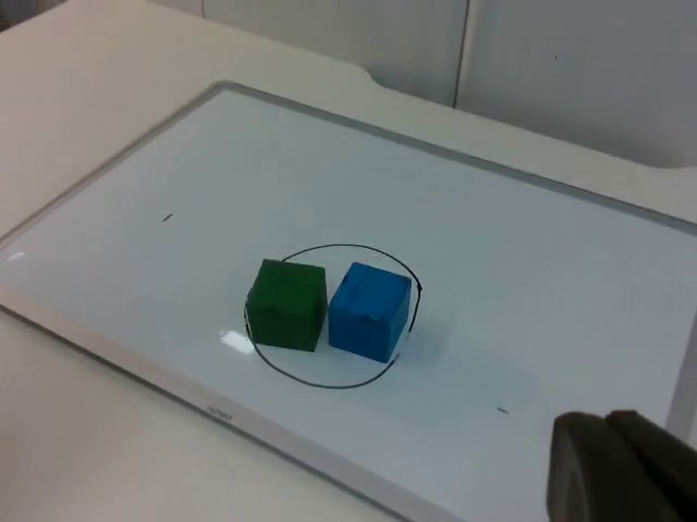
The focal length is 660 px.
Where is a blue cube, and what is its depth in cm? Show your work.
Position in the image: (368, 307)
Edge pixels: (355, 352), (381, 269)
Apparent size = √((381 - 355)² + (352 - 269)²) = 87 px
Actual size ≈ 6.8 cm
Depth = focal length × actual size / apparent size = 660 × 6.8 / 87 = 51.6 cm
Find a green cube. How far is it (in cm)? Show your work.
Position in the image: (286, 298)
Edge pixels: (279, 346), (293, 264)
Apparent size = √((293 - 279)² + (346 - 264)²) = 83 px
Actual size ≈ 6.6 cm
Depth = focal length × actual size / apparent size = 660 × 6.6 / 83 = 52.5 cm
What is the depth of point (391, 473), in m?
0.450
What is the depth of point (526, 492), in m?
0.440
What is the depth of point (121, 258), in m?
0.601
